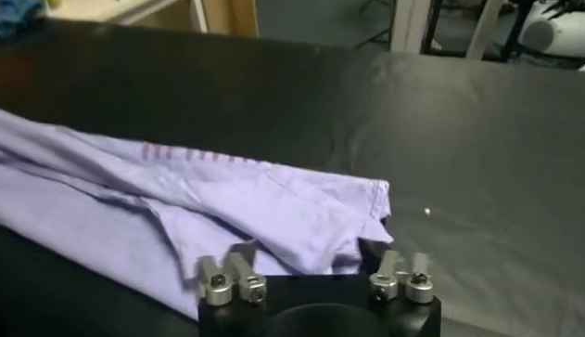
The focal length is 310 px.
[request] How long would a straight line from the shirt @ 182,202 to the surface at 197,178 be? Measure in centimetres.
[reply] 5.3 centimetres
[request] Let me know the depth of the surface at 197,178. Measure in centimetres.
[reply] 34.8 centimetres
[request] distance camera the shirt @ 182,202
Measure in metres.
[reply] 0.299 metres
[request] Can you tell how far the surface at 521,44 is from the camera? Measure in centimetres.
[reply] 224.2 centimetres
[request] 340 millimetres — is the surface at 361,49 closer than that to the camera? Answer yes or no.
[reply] no
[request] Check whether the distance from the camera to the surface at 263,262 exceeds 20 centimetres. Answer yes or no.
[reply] yes
